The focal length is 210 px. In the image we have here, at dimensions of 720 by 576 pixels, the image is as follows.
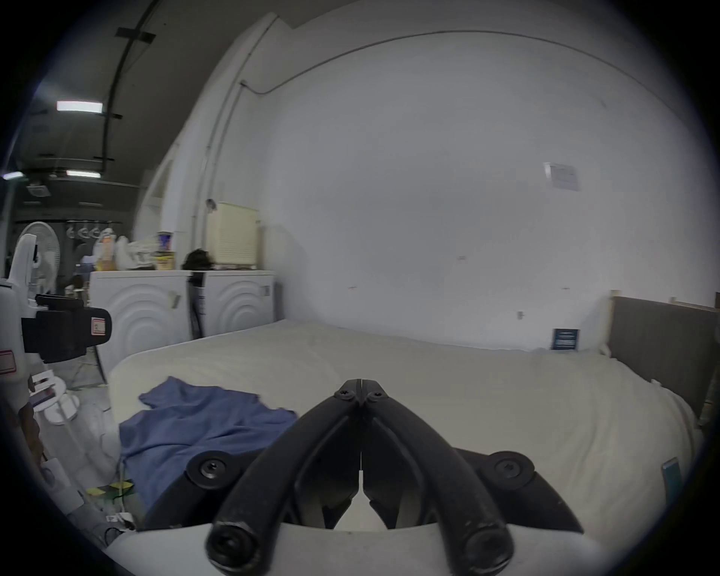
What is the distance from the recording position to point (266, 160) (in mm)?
1743

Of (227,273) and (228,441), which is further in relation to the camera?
(227,273)

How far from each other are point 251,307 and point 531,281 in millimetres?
1680

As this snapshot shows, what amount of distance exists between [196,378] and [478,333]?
125.4 cm

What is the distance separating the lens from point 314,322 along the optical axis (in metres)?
1.361

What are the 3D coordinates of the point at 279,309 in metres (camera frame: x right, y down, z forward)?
(-0.666, 0.174, 1.676)

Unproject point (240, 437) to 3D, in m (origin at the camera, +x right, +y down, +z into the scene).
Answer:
(-0.234, 0.293, 0.307)

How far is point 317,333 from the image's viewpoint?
1119 mm

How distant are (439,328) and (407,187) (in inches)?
32.76

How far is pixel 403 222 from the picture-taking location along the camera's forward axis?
1.182m

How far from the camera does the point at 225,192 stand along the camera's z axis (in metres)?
1.811

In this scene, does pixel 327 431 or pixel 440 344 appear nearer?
pixel 327 431

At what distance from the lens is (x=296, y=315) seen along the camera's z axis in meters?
1.587

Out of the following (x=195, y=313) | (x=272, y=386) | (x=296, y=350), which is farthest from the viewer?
(x=195, y=313)

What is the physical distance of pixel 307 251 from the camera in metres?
1.511

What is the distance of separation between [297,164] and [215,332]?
1.426m

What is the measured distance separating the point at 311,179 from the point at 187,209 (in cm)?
124.4

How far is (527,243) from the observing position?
0.872m

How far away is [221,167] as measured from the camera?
5.583 ft

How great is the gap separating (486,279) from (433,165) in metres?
0.723

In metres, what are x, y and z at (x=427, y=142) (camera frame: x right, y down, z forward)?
(0.418, -0.897, 1.076)

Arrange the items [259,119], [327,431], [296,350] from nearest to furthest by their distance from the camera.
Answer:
[327,431]
[296,350]
[259,119]

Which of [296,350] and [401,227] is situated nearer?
[296,350]
